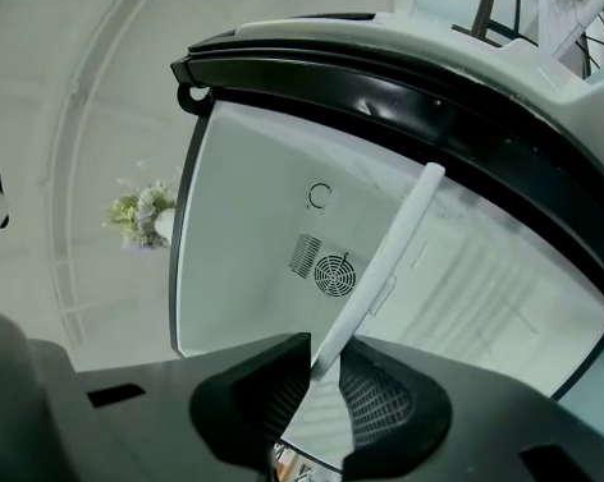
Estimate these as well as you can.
Prompt: What is the distance between the camera and the spot at (243, 312)?
Response: 38.1 cm

Prompt: Can you see whether the spot at (348, 290) or the spot at (251, 148) is farther from the camera?
Response: the spot at (348, 290)

Prompt: is the spot at (178, 333) nearer to camera compared to the spot at (410, 224)
Response: no

Prompt: The spot at (257, 187) is it farther from camera than the spot at (311, 280)?
Response: no

Prompt: What distance is there between the spot at (348, 290) and the spot at (178, 333)?
Response: 28.9 cm

